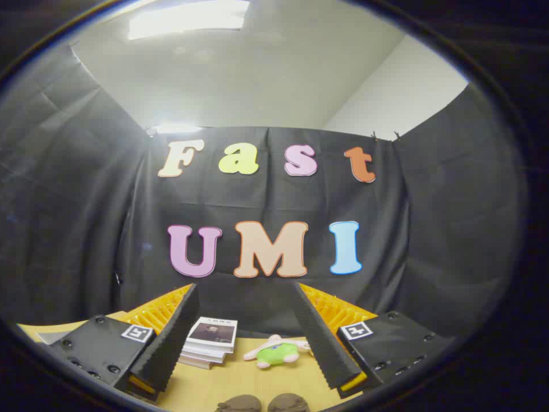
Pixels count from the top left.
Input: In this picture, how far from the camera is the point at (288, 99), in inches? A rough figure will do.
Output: 92 in
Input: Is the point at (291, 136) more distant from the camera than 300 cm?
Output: no
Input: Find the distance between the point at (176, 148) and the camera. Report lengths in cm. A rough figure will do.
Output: 121 cm
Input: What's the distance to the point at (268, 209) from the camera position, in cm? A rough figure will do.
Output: 103 cm
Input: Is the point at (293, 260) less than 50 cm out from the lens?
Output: no
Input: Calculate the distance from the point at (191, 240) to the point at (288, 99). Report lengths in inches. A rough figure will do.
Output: 101 in
